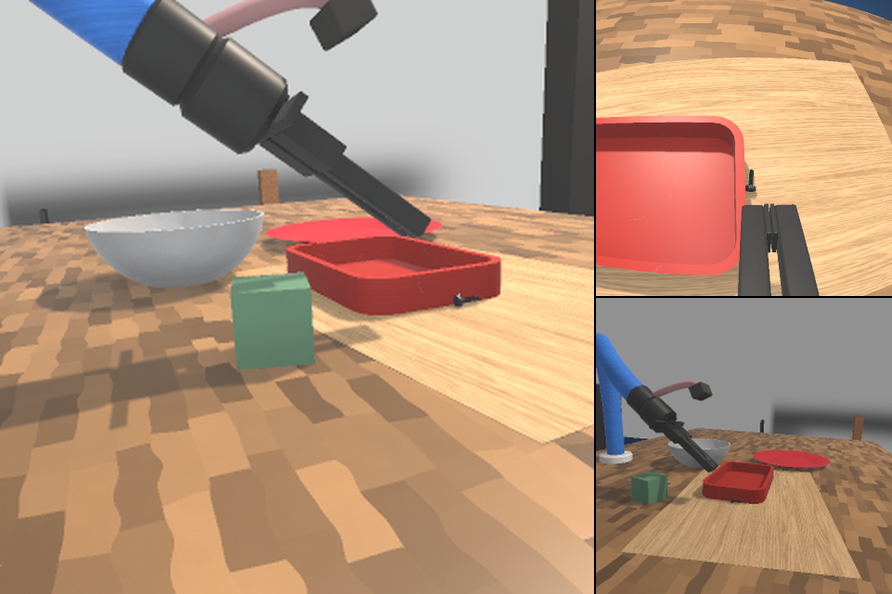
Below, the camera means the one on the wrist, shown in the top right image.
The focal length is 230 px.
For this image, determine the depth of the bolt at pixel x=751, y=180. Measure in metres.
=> 0.204 metres from the camera.
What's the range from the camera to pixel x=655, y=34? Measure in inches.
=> 12.5 inches or so.
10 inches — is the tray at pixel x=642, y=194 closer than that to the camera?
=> yes
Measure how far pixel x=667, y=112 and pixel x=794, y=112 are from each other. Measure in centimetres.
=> Close to 13.9 centimetres.
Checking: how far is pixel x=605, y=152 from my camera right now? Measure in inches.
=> About 8.2 inches.
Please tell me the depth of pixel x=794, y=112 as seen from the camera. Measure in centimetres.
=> The camera is 25.5 centimetres from pixel x=794, y=112.
